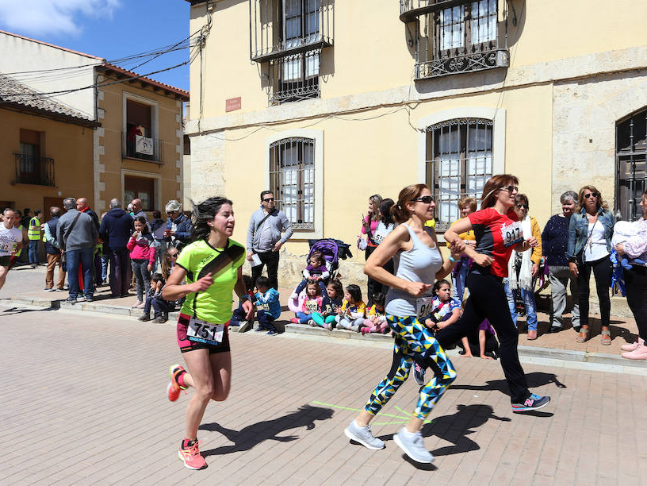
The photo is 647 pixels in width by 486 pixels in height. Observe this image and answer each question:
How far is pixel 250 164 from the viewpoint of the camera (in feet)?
40.8

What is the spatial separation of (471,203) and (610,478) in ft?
14.4

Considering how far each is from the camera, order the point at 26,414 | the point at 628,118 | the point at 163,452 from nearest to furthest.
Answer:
the point at 163,452 < the point at 26,414 < the point at 628,118

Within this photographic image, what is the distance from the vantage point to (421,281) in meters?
3.64

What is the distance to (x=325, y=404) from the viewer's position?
181 inches

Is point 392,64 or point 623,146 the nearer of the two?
point 623,146

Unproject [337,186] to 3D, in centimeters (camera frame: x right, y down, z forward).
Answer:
(30, -121, 1119)

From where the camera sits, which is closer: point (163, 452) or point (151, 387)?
point (163, 452)

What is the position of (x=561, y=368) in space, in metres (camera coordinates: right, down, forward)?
(2.61, 1.37, 5.73)

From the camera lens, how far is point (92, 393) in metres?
4.95

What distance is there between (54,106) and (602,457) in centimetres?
2340

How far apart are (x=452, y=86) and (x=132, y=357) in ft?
23.2

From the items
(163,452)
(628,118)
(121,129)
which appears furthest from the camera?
(121,129)

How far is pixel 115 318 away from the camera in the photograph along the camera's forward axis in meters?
9.06

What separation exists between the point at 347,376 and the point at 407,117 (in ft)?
20.4

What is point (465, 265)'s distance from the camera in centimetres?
731

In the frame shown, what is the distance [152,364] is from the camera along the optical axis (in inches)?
236

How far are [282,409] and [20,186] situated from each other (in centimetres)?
1907

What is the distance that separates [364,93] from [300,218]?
10.1 ft

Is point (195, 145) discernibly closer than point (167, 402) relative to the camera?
No

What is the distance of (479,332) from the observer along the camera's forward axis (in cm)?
594

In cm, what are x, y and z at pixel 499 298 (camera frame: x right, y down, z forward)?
(144, 45, 428)

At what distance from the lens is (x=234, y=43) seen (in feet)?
41.7
